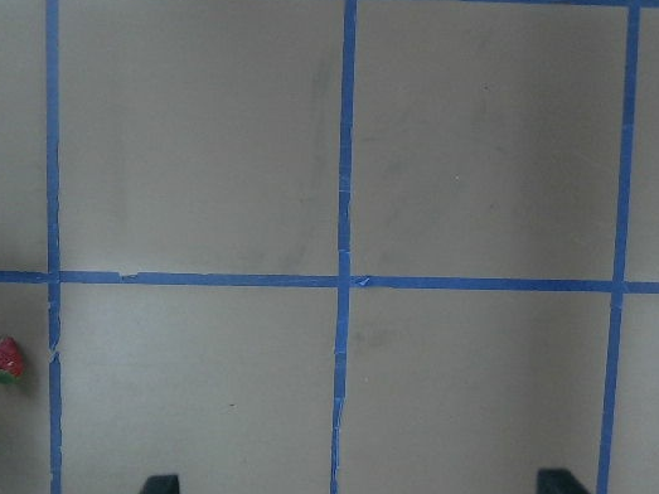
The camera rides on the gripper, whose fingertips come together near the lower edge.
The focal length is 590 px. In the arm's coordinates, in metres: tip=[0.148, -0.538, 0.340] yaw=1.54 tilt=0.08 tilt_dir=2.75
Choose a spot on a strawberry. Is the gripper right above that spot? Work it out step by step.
Strawberry: pixel (1, 364)
Spot straight below the gripper: (317, 332)
Error right in the picture ≈ -0.257 m
Error up in the picture ≈ -0.018 m
Picture right, in the arm's axes = (cos(yaw), sin(yaw)) = (cos(1.54), sin(1.54)) = (0.031, 1.000)
Picture up, in the arm's axes = (-sin(yaw), cos(yaw)) = (-1.000, 0.031)
Move = error right × picture right + error up × picture up = -0.257 × (0.031, 1.000) + (-0.018) × (-1.000, 0.031) = (0.010, -0.258) m
New position = tip + move = (0.148, -0.538) + (0.010, -0.258) = (0.158, -0.796) m
Length of the move = √(0.010² + (-0.258)²) = 0.258 m
Lined up (within 0.02 m)? 0.258 ≥ 0.02, so no
